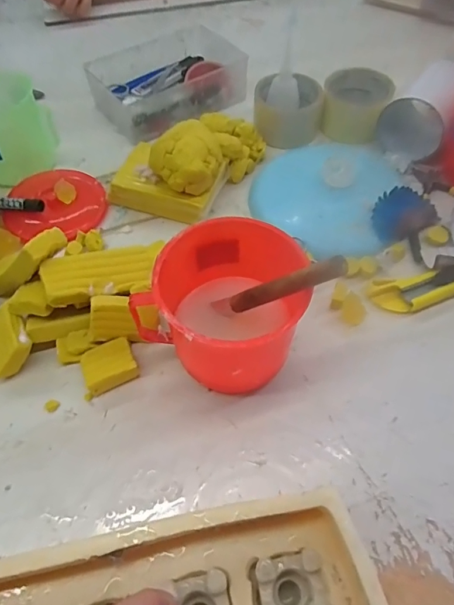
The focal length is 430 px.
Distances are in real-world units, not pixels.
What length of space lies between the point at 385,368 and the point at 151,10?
0.786 meters

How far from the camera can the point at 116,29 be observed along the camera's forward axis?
0.793 metres

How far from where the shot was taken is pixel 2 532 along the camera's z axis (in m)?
0.324

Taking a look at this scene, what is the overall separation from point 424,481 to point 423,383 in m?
0.085

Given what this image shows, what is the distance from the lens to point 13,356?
37.4 centimetres

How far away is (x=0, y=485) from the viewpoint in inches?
13.51

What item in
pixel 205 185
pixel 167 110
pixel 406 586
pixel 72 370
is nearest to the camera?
pixel 406 586

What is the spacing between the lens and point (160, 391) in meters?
0.384

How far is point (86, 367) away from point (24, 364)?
2.48 inches

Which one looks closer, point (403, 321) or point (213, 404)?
point (213, 404)

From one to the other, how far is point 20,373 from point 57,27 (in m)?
0.684

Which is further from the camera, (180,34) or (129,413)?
(180,34)

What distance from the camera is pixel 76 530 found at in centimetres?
32.3

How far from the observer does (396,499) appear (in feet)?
1.096

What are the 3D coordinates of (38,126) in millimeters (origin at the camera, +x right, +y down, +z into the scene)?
(-221, -206, 507)

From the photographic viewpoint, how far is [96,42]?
0.790m

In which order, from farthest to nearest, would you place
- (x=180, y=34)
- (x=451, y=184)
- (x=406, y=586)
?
(x=180, y=34) → (x=451, y=184) → (x=406, y=586)

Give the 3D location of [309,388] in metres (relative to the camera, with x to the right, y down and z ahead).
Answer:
(0.074, 0.077, 0.385)

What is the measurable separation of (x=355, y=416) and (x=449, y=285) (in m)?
0.170

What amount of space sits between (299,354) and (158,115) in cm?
37.6

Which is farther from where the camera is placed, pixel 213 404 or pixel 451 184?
pixel 451 184

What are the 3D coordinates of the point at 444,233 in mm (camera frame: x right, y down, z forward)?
(239, -76, 471)

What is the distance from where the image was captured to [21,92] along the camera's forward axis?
48.6cm
